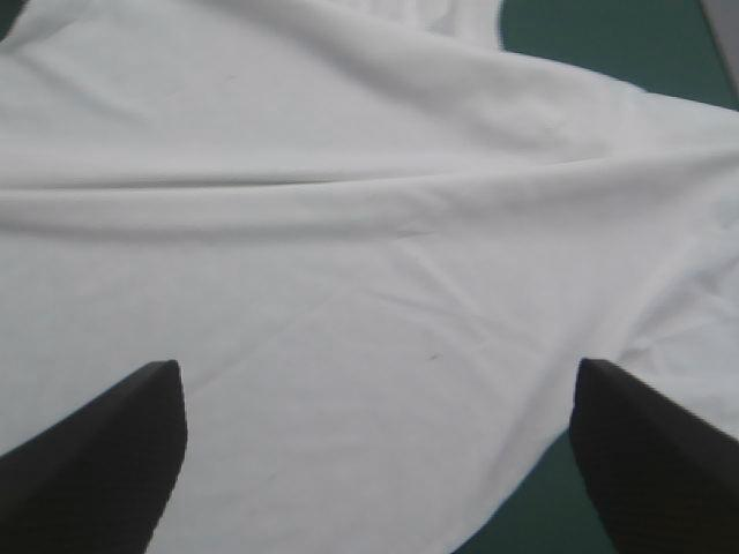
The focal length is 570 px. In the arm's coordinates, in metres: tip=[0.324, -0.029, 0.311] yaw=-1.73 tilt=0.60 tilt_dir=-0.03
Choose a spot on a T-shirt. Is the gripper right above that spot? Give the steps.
T-shirt: pixel (345, 230)
Going straight down, the gripper lands at: (400, 392)
Error right in the image ≈ -0.034 m
Error up in the image ≈ 0.096 m
Image right, in the arm's axes = (cos(yaw), sin(yaw)) = (cos(-1.73), sin(-1.73)) = (-0.159, -0.987)
Image up, in the arm's axes = (-sin(yaw), cos(yaw)) = (0.987, -0.159)
Move = error right × image right + error up × image up = -0.034 × (-0.159, -0.987) + 0.096 × (0.987, -0.159) = (0.100, 0.018) m
New position = tip + move = (0.324, -0.029) + (0.100, 0.018) = (0.424, -0.011) m
Length of the move = √(0.100² + 0.018²) = 0.102 m
Lined up (within 0.02 m)? 0.102 ≥ 0.02, so no
